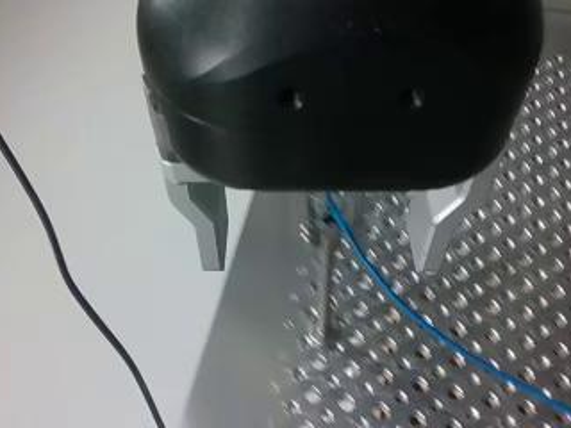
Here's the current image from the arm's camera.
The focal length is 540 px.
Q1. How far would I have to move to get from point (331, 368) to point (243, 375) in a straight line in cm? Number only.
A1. 5.3

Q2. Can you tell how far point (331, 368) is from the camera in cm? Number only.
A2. 32.5

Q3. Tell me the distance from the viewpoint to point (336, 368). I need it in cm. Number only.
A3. 32.5

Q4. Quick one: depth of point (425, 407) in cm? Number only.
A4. 31.0

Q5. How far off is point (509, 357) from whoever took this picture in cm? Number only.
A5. 32.7

